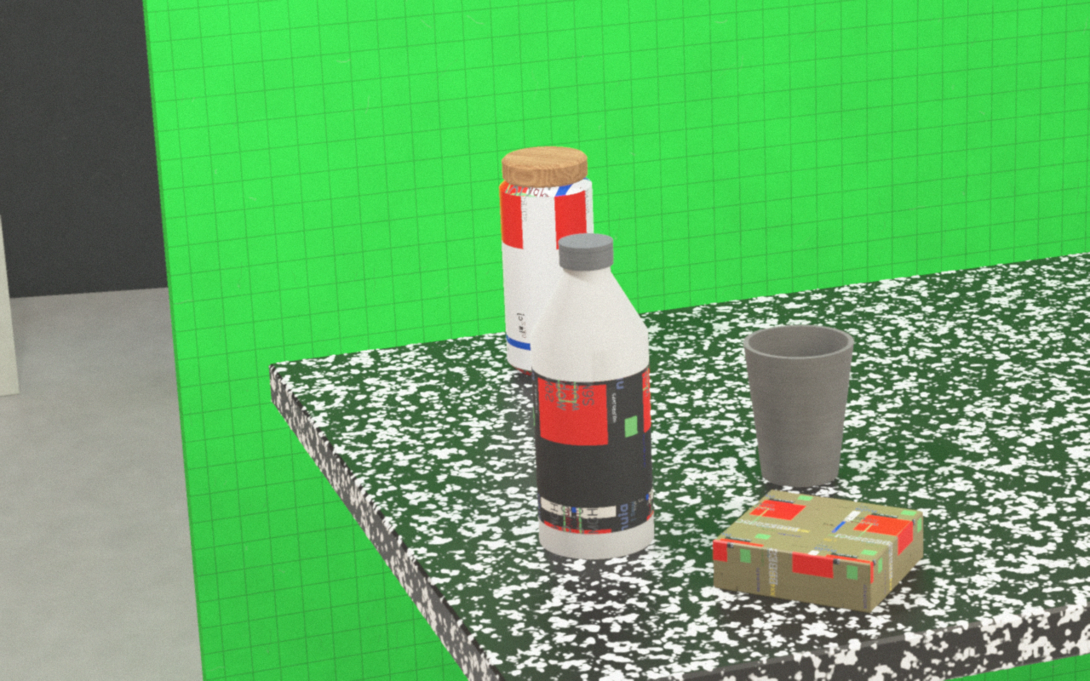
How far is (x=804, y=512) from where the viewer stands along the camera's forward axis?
1443 mm

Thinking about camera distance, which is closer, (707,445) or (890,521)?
(890,521)

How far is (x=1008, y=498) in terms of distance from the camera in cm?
152.6

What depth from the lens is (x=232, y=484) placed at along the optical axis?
2.203 m

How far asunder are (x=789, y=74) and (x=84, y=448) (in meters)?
1.652

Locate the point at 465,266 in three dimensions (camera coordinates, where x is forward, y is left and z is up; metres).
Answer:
(2.212, 0.067, 0.062)

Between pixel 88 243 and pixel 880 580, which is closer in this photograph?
pixel 880 580

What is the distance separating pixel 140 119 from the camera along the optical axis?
167.94 inches

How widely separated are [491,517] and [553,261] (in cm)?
26.1

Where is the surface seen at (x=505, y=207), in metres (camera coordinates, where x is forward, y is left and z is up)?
(1.743, 0.026, 0.088)

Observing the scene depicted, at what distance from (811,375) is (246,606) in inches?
33.28

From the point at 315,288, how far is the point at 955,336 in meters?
0.595

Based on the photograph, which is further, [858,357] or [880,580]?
[858,357]

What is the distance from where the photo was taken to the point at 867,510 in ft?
4.731

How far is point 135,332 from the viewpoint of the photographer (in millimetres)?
4125

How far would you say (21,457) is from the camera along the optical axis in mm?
3599

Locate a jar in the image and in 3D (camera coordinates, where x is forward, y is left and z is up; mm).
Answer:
[533, 232], at (1734, 8, 71)

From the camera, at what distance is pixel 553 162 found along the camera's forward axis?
1.731 metres

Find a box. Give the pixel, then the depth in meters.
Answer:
(818, 551), 1.390 meters
